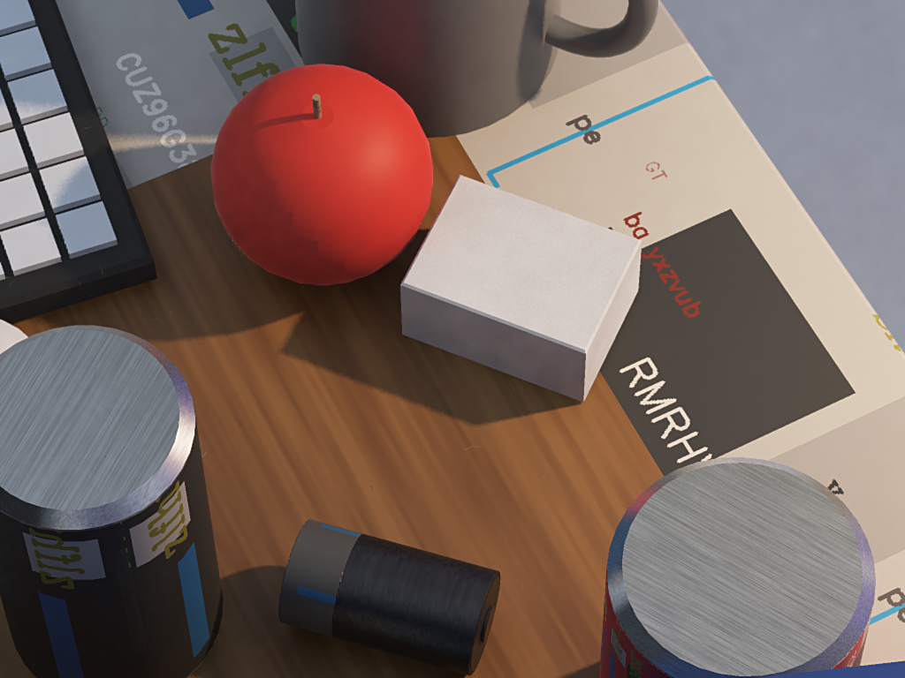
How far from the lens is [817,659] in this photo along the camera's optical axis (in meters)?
0.890

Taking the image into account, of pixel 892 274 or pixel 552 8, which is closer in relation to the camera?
pixel 552 8

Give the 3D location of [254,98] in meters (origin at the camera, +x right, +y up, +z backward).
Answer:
(-0.063, 0.077, -1.050)

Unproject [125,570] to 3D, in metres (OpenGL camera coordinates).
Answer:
(-0.092, -0.065, -0.929)

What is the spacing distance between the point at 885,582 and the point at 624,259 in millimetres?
131

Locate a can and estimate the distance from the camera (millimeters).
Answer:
(103, 509), 903 millimeters

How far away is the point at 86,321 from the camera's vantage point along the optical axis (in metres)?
1.077

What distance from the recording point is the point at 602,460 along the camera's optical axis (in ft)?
3.439

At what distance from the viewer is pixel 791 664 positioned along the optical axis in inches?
35.00

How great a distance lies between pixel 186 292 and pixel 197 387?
36mm

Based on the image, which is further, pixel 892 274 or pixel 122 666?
pixel 892 274

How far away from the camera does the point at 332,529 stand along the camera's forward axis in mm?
1003

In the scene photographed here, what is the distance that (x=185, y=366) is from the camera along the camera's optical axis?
1067mm

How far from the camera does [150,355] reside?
36.51 inches

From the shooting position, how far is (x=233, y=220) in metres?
1.049

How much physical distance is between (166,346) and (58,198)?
0.062m

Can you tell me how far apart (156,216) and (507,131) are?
12.2 cm

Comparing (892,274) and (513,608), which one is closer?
(513,608)
